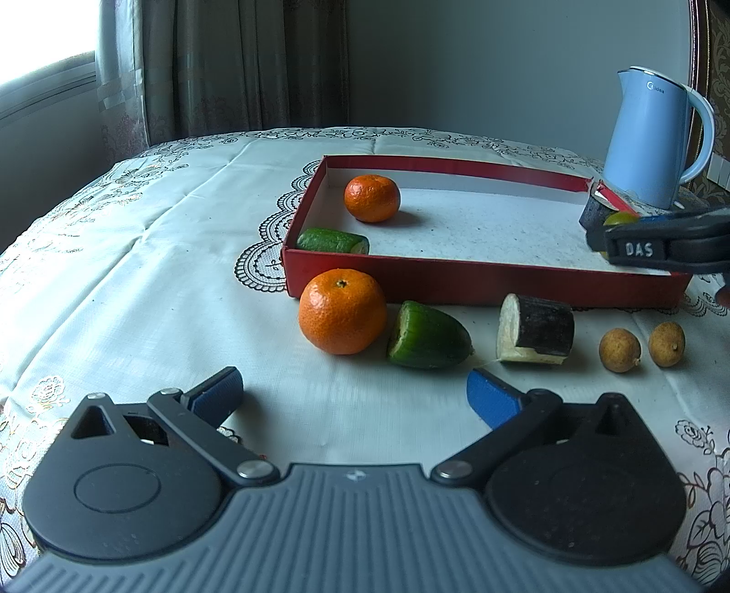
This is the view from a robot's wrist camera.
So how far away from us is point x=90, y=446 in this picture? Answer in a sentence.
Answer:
Point x=90, y=446 sits 5.5 cm from the camera.
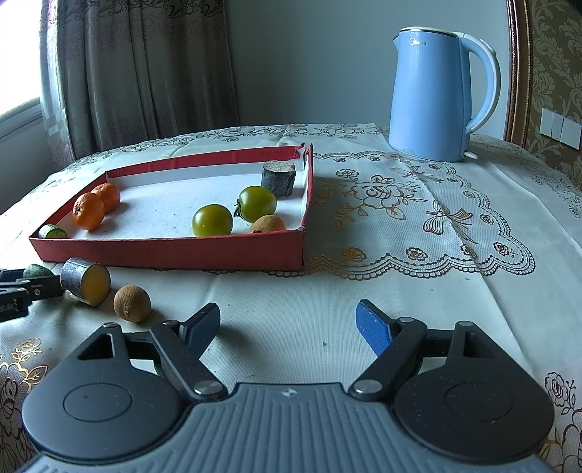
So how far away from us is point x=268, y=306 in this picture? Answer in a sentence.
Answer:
Point x=268, y=306 sits 17.0 cm from the camera.
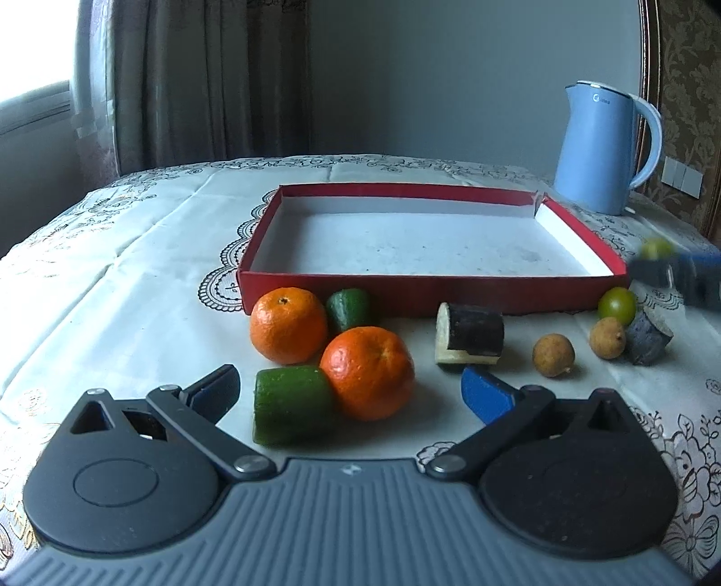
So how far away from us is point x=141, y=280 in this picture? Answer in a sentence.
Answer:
Point x=141, y=280 sits 24.6 cm from the camera.
